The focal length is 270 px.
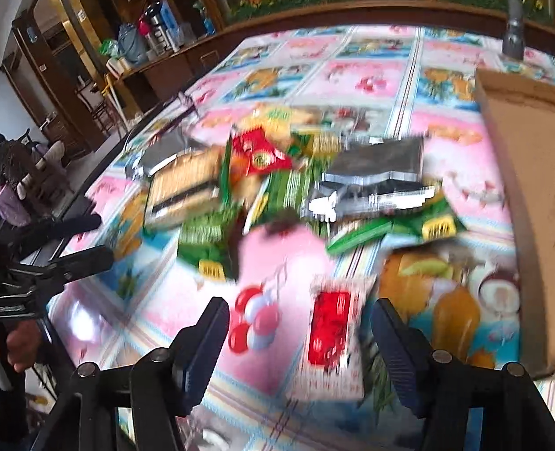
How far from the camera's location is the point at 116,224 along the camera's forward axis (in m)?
0.28

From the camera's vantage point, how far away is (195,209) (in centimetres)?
19.8

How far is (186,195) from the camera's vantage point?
202 millimetres

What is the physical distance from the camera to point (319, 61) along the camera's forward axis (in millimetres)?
387

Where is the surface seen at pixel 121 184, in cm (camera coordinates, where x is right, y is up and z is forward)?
(-22.6, 5.9, 33.9)

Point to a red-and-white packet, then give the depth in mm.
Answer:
(333, 336), 128 mm

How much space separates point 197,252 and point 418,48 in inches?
18.60

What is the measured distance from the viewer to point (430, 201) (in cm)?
13.9

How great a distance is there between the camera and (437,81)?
263 millimetres

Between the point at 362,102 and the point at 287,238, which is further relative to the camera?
the point at 362,102

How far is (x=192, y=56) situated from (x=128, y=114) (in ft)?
2.94

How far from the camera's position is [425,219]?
0.452 feet

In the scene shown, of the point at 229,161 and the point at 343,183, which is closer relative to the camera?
the point at 343,183

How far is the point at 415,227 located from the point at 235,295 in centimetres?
12.0

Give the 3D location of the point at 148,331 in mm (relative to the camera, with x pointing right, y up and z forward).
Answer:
(-97, -78, 174)

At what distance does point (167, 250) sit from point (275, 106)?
187mm

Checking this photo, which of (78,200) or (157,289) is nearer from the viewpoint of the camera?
(157,289)

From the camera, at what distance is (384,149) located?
157mm
